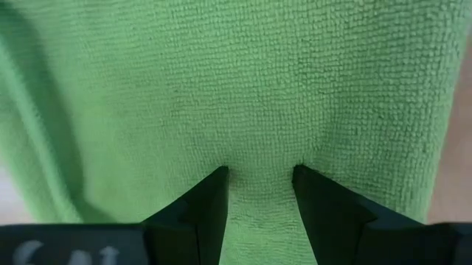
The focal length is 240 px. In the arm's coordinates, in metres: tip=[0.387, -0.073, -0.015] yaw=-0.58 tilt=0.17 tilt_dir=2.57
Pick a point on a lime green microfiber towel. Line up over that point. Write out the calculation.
Lime green microfiber towel: at (159, 90)
Spot straight below the gripper: (260, 176)
Gap right in the image ≈ -0.044 m
Gap up in the image ≈ 0.038 m
Image right, in the arm's axes = (cos(yaw), sin(yaw)) = (cos(-0.58), sin(-0.58)) = (0.836, -0.548)
Image up, in the arm's axes = (-sin(yaw), cos(yaw)) = (0.548, 0.836)
Move = gap right × image right + gap up × image up = -0.044 × (0.836, -0.548) + 0.038 × (0.548, 0.836) = (-0.016, 0.056) m
Target = tip + move = (0.387, -0.073) + (-0.016, 0.056) = (0.371, -0.017) m
Distance to move = √((-0.016)² + 0.056²) = 0.058 m
Lined up already (within 0.02 m)? 0.058 ≥ 0.02, so no
